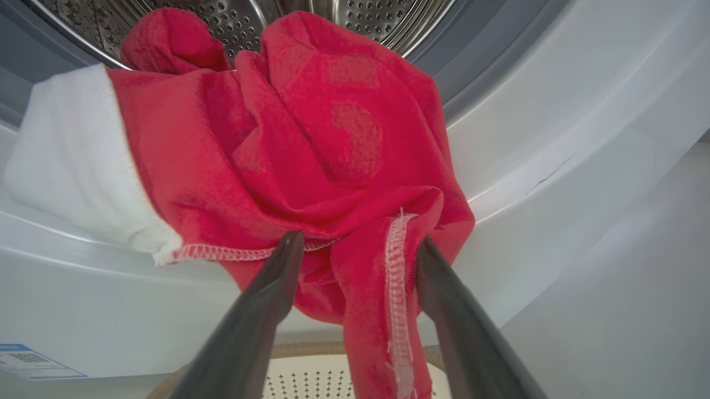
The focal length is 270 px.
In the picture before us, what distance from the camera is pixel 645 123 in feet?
0.47

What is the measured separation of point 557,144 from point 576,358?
43.4cm

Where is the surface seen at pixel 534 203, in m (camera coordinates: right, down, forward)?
(0.122, 0.006, 0.181)

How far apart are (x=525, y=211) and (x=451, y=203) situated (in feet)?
0.30

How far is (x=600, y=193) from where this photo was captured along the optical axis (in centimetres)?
18.4

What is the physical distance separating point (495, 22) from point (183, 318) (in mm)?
309

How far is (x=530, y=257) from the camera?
23.6 centimetres

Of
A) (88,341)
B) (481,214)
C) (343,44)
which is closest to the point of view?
(343,44)

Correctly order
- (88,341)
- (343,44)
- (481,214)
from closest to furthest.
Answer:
(343,44), (481,214), (88,341)

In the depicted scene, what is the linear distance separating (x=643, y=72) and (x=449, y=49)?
4.09 inches

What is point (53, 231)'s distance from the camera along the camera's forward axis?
0.17 m

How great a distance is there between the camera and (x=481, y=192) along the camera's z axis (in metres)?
0.18

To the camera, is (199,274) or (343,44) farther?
(199,274)

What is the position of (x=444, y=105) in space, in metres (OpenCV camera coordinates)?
(0.047, -0.047, 0.142)

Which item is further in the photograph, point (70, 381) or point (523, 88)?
point (70, 381)

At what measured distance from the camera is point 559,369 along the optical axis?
388 mm

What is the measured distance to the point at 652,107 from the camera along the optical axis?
13.8cm

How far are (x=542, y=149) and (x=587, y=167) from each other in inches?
1.25

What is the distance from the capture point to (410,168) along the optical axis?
12.5 cm

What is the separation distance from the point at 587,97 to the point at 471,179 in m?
0.08

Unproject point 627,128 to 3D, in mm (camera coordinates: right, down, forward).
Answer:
(154, -37, 146)

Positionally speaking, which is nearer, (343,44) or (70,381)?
(343,44)

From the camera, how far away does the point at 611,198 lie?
0.624 ft
